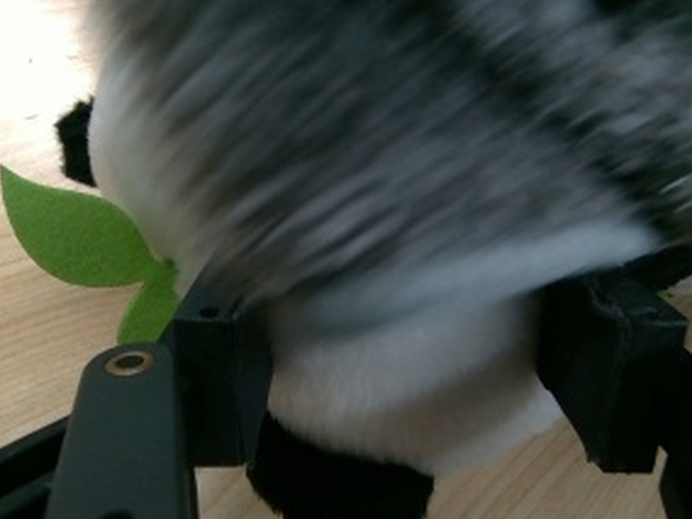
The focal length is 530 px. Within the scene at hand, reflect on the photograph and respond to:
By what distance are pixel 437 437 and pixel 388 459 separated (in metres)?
0.01

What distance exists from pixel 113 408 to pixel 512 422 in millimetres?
68

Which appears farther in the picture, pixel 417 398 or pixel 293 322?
pixel 417 398

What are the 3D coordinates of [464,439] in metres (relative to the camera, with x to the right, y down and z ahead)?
(0.022, 0.033, 0.096)

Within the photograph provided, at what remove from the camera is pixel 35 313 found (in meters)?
0.15

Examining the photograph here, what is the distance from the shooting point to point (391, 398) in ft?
0.34

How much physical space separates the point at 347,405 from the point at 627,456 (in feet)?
0.17

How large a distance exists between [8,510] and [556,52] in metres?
0.09

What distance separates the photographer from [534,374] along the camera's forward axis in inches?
3.66

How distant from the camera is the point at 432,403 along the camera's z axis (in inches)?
3.93

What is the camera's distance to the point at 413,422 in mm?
108

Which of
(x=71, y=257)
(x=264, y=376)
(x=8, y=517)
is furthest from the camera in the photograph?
(x=71, y=257)

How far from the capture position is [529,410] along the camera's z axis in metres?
0.10

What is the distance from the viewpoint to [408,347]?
0.329ft

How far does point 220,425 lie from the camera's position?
78mm

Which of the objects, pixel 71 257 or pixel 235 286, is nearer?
pixel 235 286

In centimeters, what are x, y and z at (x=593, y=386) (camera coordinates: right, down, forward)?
(3.6, 1.8, 7.6)
